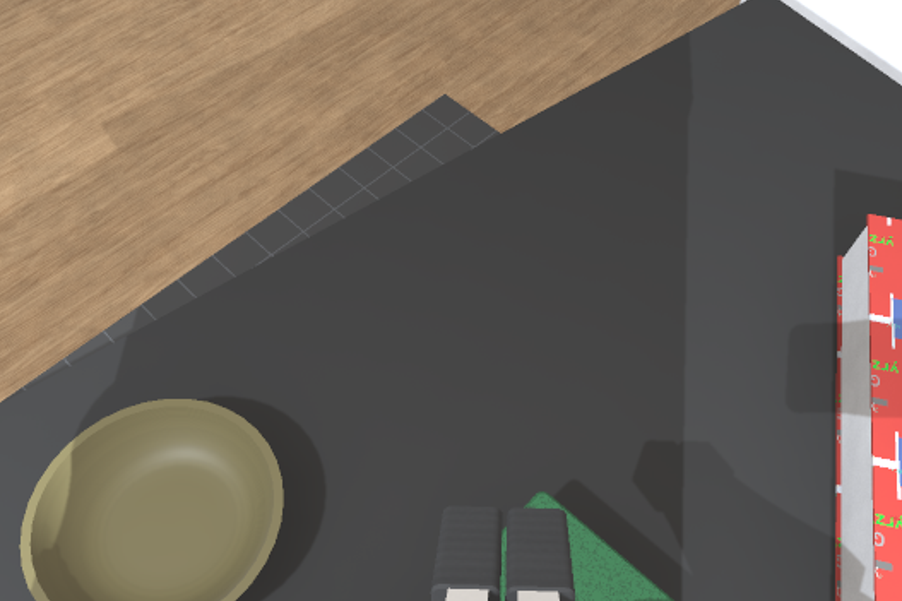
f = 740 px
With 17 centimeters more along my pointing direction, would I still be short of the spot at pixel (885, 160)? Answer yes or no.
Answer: Yes.
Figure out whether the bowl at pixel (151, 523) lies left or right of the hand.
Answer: left
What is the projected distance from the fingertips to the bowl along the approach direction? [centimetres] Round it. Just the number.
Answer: 9
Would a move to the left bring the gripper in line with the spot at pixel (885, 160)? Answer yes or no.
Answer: No.
